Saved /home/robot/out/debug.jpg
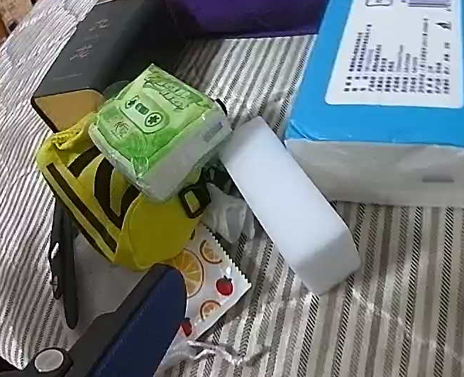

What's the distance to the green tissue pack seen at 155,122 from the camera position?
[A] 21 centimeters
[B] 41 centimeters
[A]
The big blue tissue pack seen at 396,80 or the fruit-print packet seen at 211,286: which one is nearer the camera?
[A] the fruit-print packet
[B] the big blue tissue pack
[B]
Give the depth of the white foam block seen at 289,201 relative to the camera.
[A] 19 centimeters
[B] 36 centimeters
[A]
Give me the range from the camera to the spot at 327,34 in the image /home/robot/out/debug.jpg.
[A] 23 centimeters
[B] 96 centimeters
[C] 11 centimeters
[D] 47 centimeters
[A]
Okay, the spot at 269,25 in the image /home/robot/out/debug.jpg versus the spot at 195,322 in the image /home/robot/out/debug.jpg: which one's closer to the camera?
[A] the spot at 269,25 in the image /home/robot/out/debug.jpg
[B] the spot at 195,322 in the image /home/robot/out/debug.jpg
[B]
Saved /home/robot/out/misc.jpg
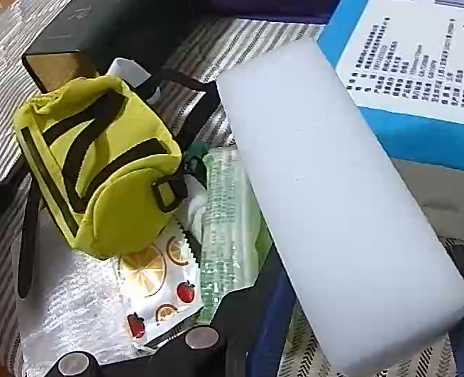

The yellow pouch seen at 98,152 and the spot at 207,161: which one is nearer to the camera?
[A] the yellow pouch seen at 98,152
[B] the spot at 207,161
[B]
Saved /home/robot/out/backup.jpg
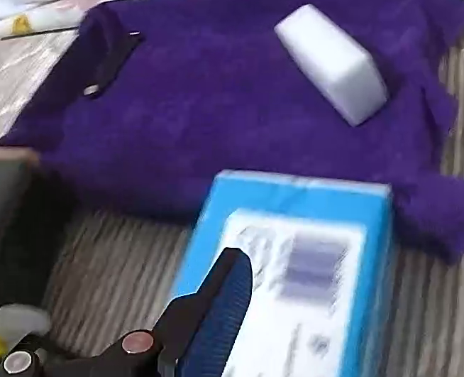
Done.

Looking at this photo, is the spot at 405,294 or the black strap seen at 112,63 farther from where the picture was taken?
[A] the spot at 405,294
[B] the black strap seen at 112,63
[B]
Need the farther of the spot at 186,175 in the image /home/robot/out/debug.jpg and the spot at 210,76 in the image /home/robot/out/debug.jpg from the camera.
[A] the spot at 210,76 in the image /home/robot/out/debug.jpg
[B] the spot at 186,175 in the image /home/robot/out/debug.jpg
[A]
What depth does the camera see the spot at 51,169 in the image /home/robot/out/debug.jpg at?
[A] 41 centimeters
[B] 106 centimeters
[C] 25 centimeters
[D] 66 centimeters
[C]
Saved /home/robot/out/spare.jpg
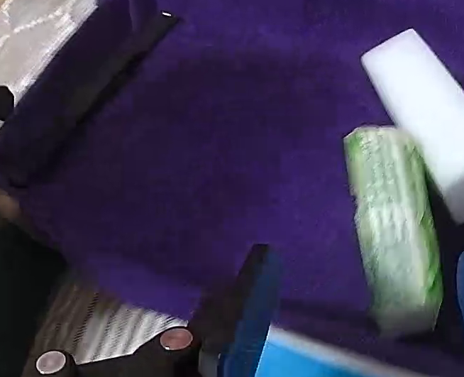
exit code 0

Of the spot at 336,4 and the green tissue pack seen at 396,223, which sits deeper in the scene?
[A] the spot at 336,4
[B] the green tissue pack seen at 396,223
[A]
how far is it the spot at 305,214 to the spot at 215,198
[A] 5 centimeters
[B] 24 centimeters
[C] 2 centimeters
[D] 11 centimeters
[A]
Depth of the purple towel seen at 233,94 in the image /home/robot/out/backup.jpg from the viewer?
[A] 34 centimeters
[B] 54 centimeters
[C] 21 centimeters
[A]
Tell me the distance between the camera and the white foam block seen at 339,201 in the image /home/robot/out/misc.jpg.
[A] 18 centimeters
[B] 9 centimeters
[B]
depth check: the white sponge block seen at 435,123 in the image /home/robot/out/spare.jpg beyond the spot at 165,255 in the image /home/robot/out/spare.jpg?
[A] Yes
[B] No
[B]
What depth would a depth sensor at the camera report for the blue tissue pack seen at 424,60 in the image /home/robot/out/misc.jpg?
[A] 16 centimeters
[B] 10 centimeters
[A]
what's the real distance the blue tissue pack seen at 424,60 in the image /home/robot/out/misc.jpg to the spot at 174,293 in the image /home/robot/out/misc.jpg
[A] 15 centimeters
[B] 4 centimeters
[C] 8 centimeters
[A]
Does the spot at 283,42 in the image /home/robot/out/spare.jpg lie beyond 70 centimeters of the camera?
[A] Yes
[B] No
[B]
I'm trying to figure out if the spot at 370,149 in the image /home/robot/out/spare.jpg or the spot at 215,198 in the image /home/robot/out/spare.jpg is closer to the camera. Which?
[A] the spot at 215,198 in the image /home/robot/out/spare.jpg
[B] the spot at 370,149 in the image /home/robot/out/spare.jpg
[B]
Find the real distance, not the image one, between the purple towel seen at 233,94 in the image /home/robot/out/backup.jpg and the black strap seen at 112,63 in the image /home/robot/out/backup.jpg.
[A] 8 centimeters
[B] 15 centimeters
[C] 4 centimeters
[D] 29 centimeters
[B]
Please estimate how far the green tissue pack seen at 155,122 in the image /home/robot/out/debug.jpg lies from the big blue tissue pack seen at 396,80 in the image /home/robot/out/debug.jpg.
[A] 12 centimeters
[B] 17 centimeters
[A]
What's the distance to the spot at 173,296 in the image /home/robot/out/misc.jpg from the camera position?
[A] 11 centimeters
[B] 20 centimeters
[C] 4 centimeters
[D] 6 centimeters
[B]
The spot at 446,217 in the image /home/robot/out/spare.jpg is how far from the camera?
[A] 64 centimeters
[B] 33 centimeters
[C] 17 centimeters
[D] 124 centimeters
[C]
